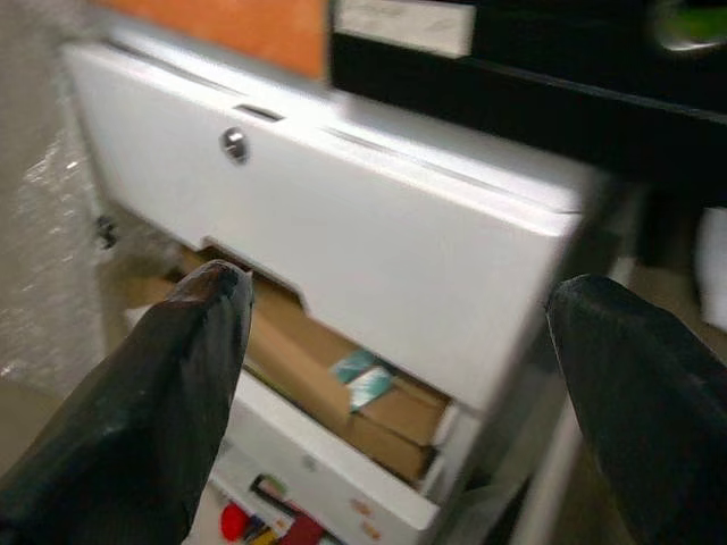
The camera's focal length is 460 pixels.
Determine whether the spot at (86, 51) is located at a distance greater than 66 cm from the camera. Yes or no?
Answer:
No
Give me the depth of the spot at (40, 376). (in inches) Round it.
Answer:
18 in
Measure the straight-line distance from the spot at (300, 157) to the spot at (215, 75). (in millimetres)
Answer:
93 mm
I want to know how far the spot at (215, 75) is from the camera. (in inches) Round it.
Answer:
12 in
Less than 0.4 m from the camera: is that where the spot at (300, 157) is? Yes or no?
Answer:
Yes
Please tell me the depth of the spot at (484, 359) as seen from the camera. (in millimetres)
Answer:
268 mm
